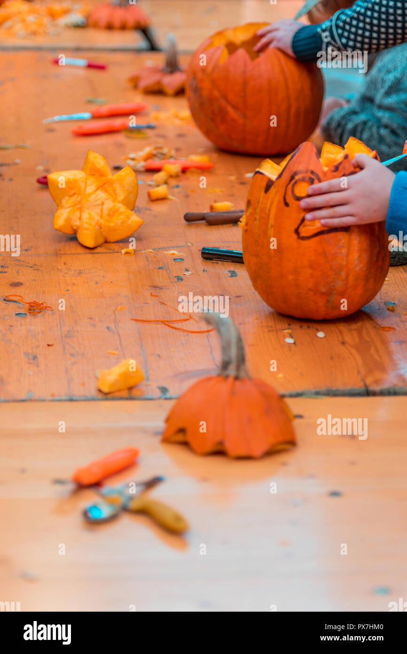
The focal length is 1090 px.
> Depth check: which is nearer the camera, the pumpkin with drawn face near (309, 246) or the star-shaped carved pumpkin piece near (95, 202)?
A. the pumpkin with drawn face
B. the star-shaped carved pumpkin piece
A.
> Please tell me whether the spot at (116, 306) or the pumpkin lid with stem near (230, 407) is farther from the camera.
A. the pumpkin lid with stem near (230, 407)
B. the spot at (116, 306)
B.
> From where the camera stands, is the spot at (199, 264) or the spot at (74, 140) closer?
A. the spot at (199, 264)
B. the spot at (74, 140)
A.
> Give me the direct distance from the pumpkin with drawn face near (309, 246) to the pumpkin lid with stem near (230, 407).
A. 0.18 m
B. 0.28 m
B.
> If I'm looking through this camera, how far away is the spot at (229, 180)?
A. 1.90 m
B. 0.95 m
C. 1.35 m
D. 0.68 m
A.
